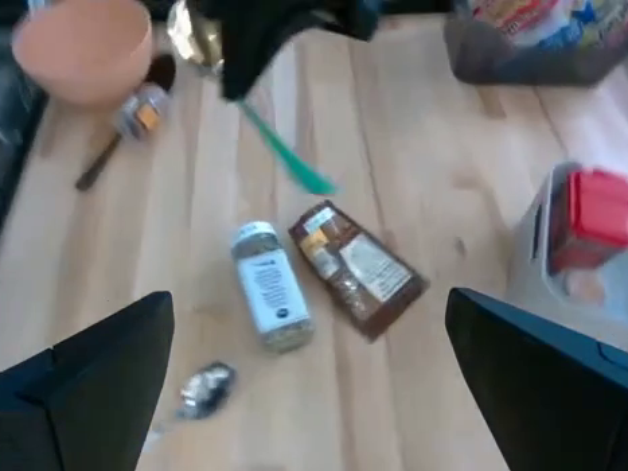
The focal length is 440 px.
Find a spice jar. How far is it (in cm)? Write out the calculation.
Pixel: (268, 277)
Edge pixels: (250, 224), (292, 349)
Apparent span = sqrt((292 - 250)^2 + (349 - 224)^2) = 132 px
Actual span: about 11.0 cm
Depth = focal length * actual span / apparent span = 440 * 11.0 / 132 = 36.7 cm
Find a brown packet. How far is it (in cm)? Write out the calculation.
Pixel: (375, 283)
Edge pixels: (303, 215), (401, 313)
Apparent span = sqrt((401 - 303)^2 + (313 - 215)^2) = 139 px
Actual span: about 12.1 cm
Depth = focal length * actual span / apparent span = 440 * 12.1 / 139 = 38.3 cm
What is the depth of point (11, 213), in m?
0.444
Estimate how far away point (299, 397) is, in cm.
34.8
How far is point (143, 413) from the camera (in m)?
0.088
